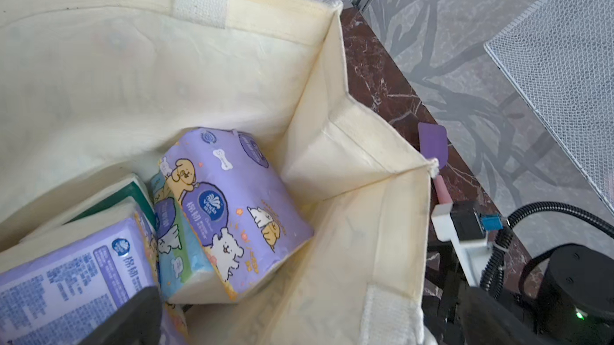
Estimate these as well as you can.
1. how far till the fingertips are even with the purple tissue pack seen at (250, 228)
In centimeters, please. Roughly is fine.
12 cm
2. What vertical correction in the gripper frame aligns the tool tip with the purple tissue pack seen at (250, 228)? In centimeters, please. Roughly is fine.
8 cm down
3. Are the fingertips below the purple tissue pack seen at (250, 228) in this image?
yes
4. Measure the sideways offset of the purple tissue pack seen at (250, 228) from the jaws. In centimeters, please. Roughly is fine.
5 cm left
